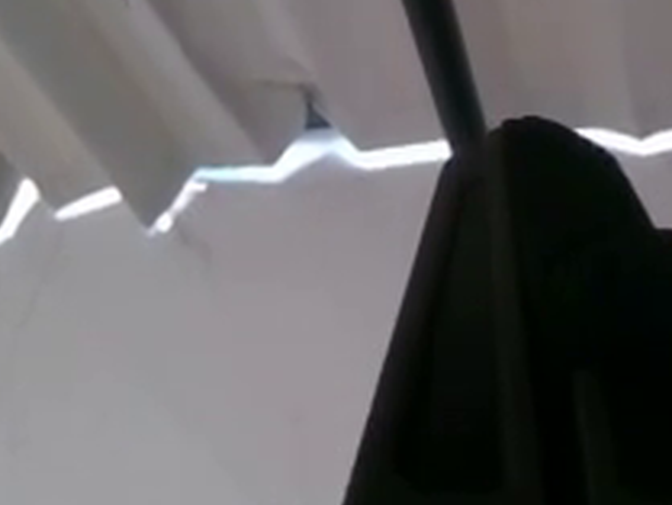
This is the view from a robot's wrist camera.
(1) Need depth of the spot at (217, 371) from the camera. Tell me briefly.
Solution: The depth at the spot at (217, 371) is 1.43 meters.
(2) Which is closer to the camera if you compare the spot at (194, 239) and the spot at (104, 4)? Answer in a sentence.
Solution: Between the spot at (194, 239) and the spot at (104, 4), the lens is nearest to the spot at (104, 4).
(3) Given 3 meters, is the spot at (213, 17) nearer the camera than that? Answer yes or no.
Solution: yes
